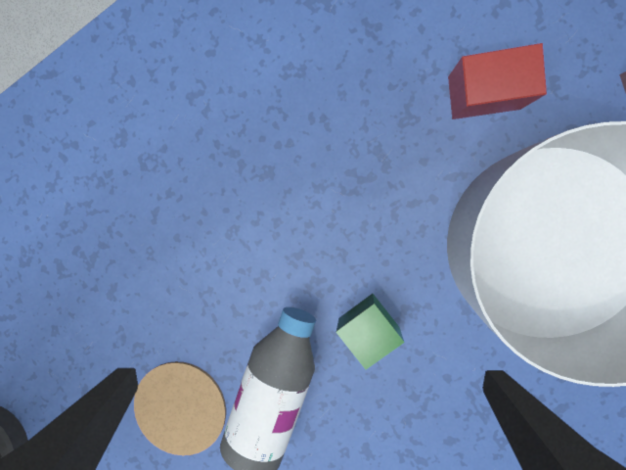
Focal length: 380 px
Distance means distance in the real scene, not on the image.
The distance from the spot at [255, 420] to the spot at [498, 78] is 318 mm.
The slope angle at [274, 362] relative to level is 32 degrees.
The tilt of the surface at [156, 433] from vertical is 90 degrees.
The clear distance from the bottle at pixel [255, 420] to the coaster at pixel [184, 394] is 15 mm.
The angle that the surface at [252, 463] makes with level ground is 13 degrees.
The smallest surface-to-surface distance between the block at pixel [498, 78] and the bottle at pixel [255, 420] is 203 mm.
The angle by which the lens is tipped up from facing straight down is 8 degrees.
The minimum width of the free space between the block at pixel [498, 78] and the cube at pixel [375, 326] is 164 mm.
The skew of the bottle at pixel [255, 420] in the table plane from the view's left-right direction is 71 degrees.
